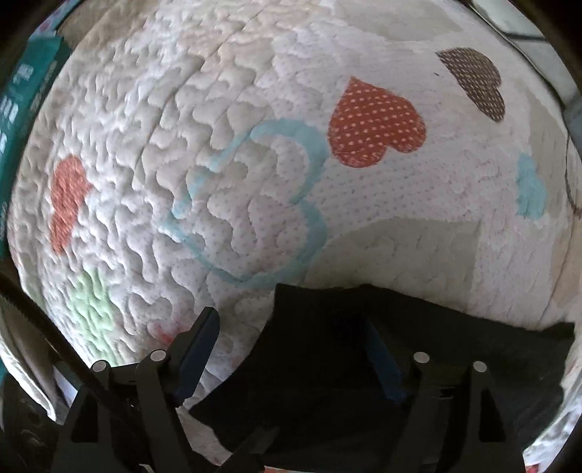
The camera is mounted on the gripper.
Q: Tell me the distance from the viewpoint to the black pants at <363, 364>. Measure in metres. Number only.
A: 0.111
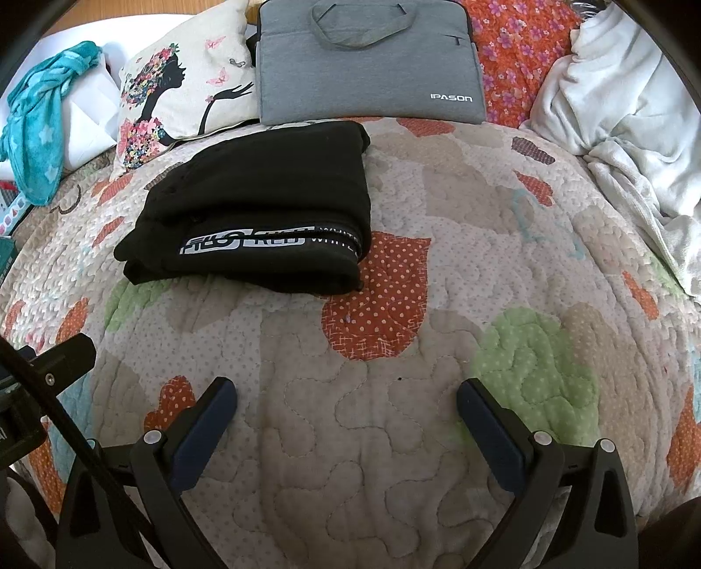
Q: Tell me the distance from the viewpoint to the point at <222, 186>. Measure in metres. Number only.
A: 0.141
